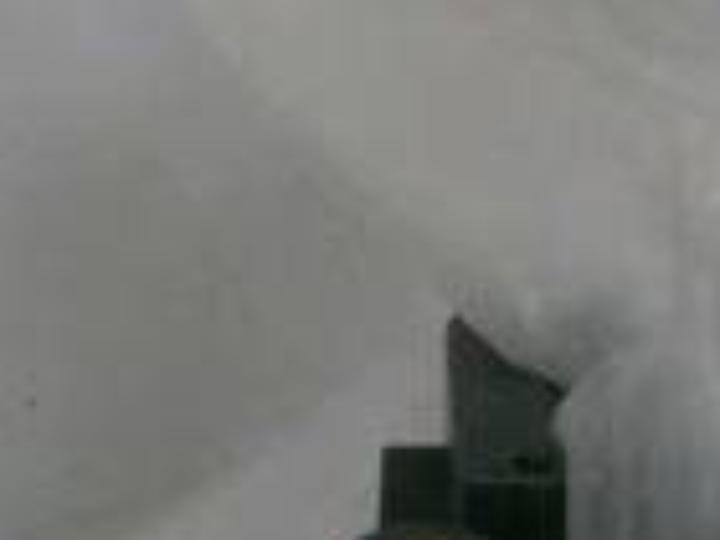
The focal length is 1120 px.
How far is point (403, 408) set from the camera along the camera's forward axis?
0.123 meters

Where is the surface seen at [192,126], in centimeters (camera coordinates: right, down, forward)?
(-2.2, -1.9, 15.0)

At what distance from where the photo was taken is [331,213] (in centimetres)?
13.3

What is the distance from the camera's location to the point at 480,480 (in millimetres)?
81

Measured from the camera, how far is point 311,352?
132mm

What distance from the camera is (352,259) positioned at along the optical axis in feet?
0.424

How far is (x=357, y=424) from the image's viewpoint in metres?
0.126

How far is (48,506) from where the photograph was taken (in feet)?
0.396

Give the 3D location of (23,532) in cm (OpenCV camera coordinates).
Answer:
(-3.5, 2.8, 11.9)

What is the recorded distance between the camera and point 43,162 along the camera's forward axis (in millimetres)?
146

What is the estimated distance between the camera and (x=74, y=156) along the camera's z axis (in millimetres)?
147
